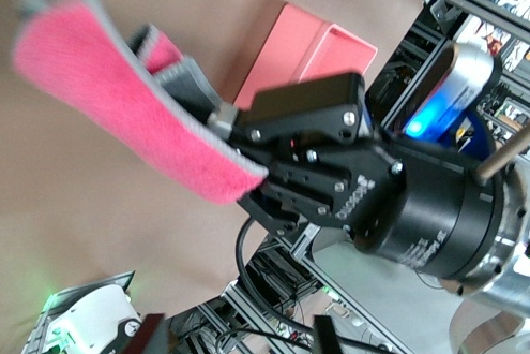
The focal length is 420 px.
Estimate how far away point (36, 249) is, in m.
0.648
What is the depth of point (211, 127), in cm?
24.7
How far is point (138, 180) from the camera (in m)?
0.728
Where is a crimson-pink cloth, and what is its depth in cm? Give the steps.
Position in the image: (71, 52)
Edge pixels: (34, 15), (264, 175)
Span in pixels = √((264 - 34)² + (175 - 15)²) = 280 px
Physical span ≈ 14.4 cm
Distance from the camera = focal length · physical span / span in pixels = 420 · 14.4 / 280 = 21.6 cm
